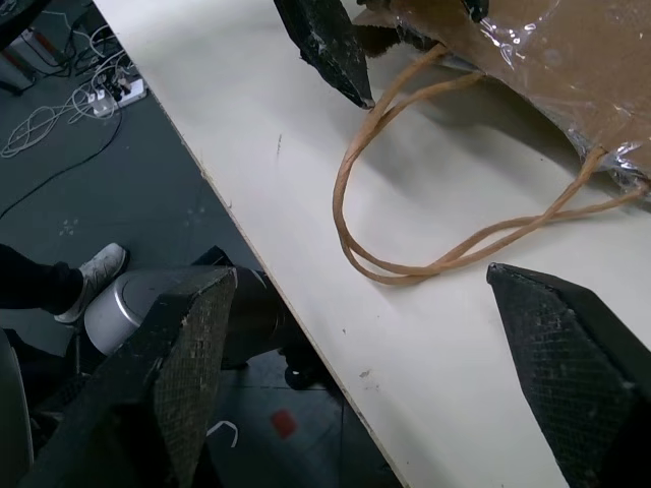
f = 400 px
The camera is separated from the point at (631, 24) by 15.0 cm.
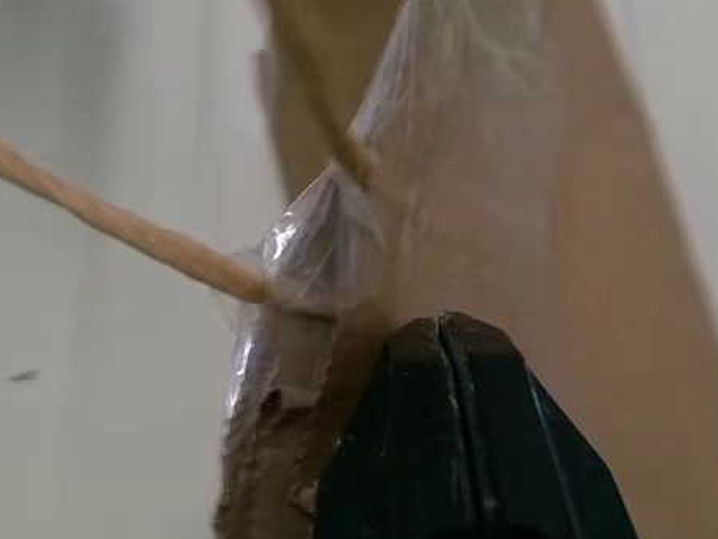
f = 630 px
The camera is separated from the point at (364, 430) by 6.9 cm.
